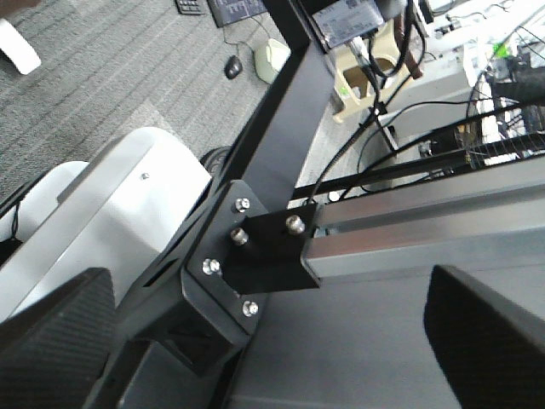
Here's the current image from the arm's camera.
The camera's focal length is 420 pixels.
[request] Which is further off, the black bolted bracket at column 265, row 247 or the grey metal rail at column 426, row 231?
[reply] the black bolted bracket
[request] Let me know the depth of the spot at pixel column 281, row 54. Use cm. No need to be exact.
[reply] 175 cm
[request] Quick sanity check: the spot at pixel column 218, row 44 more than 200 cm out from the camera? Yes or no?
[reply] no
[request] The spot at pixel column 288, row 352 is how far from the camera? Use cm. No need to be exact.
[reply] 31 cm
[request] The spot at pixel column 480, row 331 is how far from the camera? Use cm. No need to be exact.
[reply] 9 cm
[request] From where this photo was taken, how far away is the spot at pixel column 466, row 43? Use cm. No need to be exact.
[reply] 262 cm
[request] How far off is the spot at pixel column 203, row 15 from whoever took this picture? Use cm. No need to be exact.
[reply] 151 cm
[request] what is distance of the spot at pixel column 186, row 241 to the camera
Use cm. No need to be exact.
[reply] 25 cm
